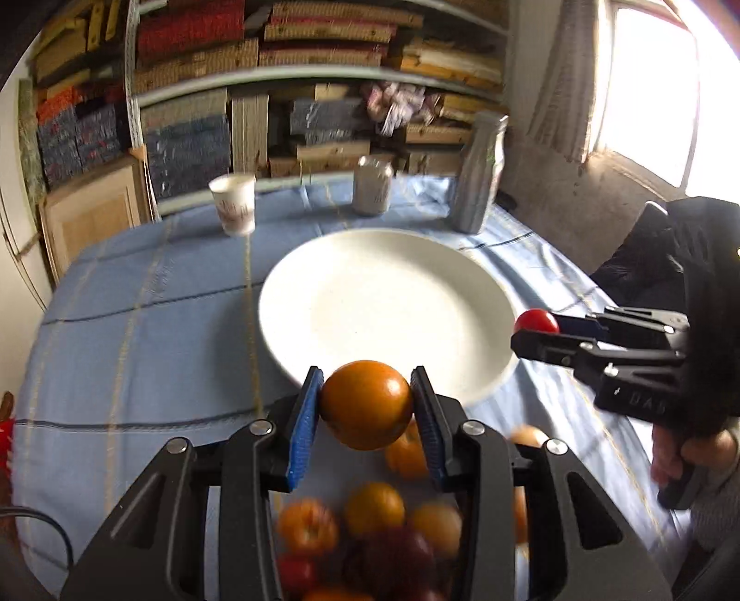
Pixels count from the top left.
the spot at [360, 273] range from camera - 0.338 meters.
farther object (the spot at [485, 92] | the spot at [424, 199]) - The spot at [485, 92].
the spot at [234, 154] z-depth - 1.036 meters.
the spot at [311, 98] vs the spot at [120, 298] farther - The spot at [311, 98].
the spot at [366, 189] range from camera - 0.441 meters.
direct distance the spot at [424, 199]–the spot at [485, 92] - 1.260 meters.
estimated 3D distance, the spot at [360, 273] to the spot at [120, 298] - 0.337 meters.
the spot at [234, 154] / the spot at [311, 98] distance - 0.421 meters.
